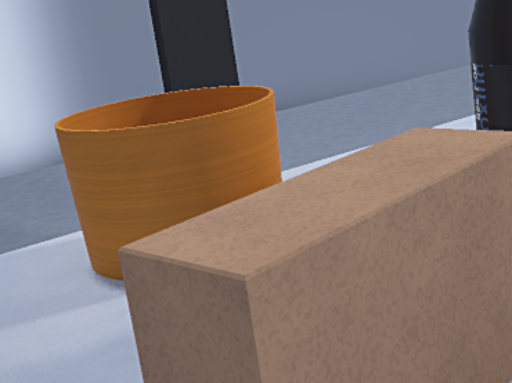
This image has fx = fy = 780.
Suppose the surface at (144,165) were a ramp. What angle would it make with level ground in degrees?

87

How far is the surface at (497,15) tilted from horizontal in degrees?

71

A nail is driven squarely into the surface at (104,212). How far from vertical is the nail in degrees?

87

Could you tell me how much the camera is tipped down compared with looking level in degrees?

15

